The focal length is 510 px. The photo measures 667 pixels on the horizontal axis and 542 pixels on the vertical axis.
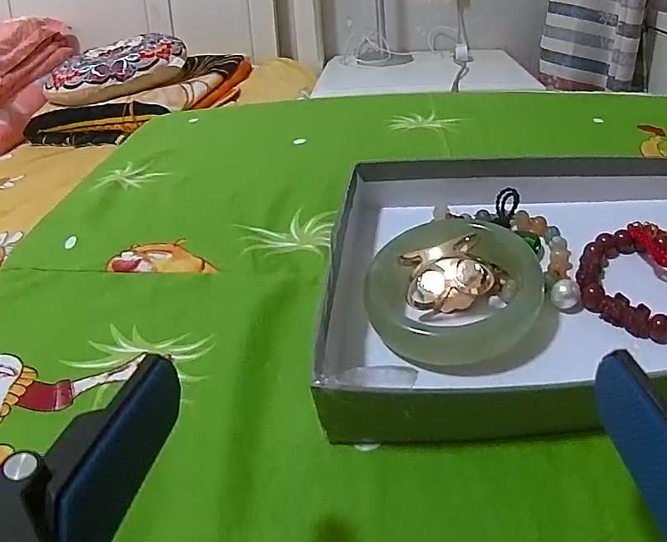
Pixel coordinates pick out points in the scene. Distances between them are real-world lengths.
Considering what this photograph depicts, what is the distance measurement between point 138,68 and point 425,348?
3.446ft

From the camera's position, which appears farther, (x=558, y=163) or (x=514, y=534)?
(x=558, y=163)

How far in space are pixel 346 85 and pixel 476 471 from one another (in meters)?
1.08

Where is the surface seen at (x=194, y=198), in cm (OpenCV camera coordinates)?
(-10.0, -5.0, 35.1)

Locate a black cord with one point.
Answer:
(500,204)

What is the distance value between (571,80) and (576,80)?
0.044ft

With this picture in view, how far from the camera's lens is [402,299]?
0.21 m

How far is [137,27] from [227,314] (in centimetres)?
142.9

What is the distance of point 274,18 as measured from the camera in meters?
1.29

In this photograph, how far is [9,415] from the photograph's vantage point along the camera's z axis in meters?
0.20

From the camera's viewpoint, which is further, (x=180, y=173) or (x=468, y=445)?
(x=180, y=173)

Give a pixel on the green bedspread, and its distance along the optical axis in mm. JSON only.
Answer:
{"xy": [226, 268], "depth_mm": 275}

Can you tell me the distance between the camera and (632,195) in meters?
0.28

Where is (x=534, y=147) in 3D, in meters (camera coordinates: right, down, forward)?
(0.158, -0.096, 0.369)

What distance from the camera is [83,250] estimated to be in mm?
305

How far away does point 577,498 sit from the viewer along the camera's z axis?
0.14 metres

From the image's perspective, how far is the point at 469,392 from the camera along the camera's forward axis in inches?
6.00

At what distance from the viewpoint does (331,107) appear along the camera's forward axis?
1.594 ft
